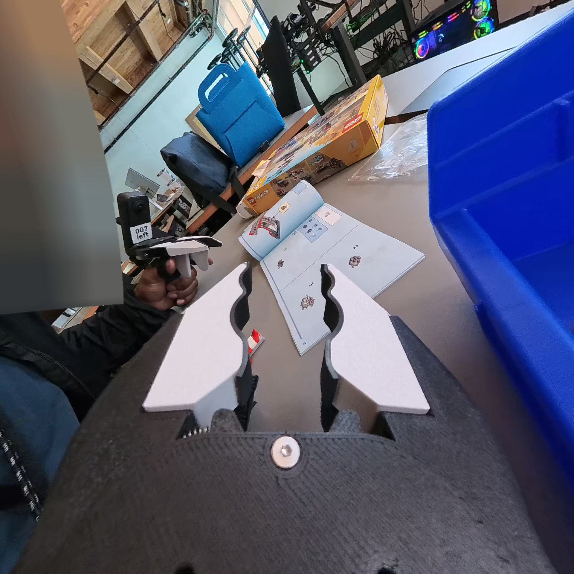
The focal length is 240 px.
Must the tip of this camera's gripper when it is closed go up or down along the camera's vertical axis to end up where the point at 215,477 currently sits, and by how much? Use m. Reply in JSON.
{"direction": "down", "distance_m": 0.052}

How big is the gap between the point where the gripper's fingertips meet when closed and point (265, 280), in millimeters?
171

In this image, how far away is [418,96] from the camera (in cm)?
37.6

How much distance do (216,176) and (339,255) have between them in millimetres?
993

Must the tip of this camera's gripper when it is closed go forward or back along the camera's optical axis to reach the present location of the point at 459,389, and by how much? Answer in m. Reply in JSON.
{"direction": "back", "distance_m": 0.084}

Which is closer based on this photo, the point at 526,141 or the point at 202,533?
the point at 202,533

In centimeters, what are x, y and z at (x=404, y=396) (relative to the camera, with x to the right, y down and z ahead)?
(3.2, 3.0, 6.6)

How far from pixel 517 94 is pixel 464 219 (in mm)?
50

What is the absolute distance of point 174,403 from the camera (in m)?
0.063

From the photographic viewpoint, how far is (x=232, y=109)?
1.002m

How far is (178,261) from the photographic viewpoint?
382 millimetres

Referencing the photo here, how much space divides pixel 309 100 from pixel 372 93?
4827 millimetres

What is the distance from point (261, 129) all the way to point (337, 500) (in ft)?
4.128

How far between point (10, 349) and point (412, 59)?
118.04 inches

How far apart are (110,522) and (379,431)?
0.058 m

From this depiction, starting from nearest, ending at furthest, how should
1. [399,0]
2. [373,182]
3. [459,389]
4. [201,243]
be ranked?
[459,389] < [373,182] < [201,243] < [399,0]

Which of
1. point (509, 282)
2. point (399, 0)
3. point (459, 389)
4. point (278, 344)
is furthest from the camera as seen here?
point (399, 0)

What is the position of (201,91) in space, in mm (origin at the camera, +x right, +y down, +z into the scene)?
(-340, -776, 955)

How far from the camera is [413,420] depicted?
0.061 m

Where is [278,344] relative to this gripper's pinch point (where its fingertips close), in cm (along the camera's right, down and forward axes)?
(-0.7, 6.9, 7.7)

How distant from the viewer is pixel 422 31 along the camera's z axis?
1.787 meters

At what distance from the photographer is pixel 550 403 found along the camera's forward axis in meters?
0.068

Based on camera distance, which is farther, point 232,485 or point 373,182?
point 373,182

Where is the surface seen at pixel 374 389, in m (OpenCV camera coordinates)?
(0.025, 0.029, 0.068)

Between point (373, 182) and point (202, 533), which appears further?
point (373, 182)

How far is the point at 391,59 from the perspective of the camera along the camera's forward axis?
213.7 cm

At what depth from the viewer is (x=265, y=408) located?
0.634 ft
